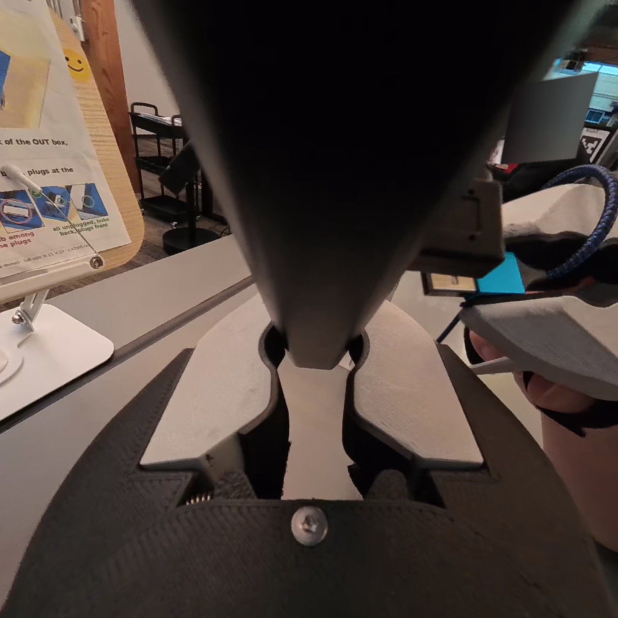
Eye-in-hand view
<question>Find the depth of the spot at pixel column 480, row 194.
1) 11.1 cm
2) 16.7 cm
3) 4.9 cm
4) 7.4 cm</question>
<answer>4)</answer>
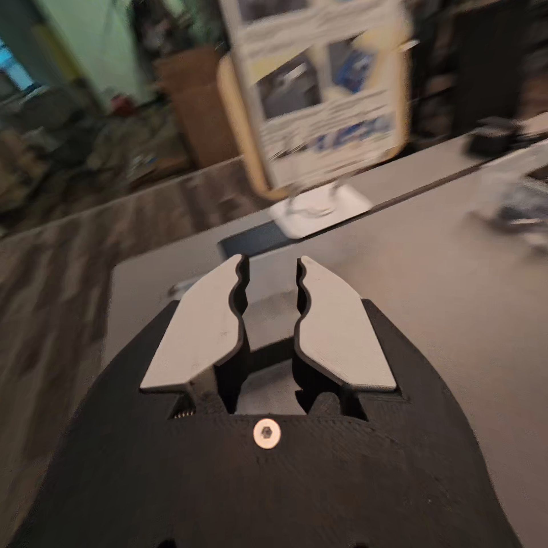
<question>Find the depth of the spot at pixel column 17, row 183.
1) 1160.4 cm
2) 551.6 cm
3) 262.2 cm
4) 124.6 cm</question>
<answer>3)</answer>
